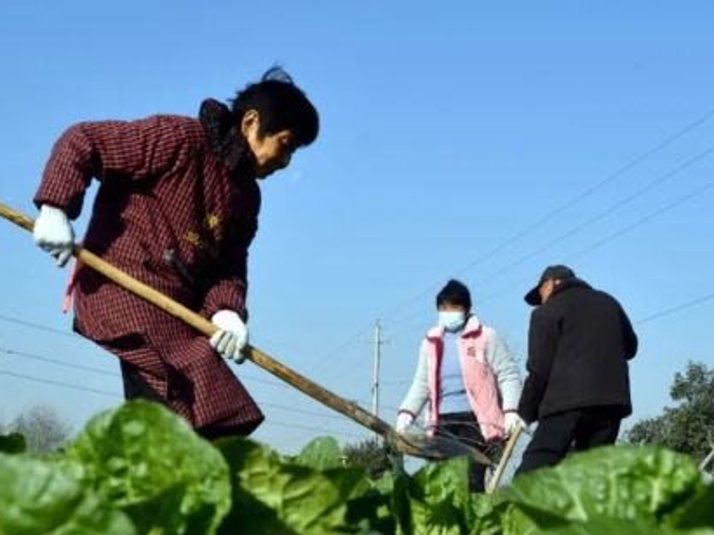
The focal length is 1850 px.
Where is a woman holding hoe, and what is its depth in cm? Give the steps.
Location: (175, 239)
Edges: (154, 399), (206, 100)
Apparent size = √((206 - 154)² + (399 - 100)²) = 303 px
Real size ≈ 77.6 cm
Distance = focal length × real size / apparent size = 1850 × 77.6 / 303 = 473.8 cm
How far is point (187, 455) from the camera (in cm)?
267.2
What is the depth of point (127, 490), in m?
2.68
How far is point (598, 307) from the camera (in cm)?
701.5
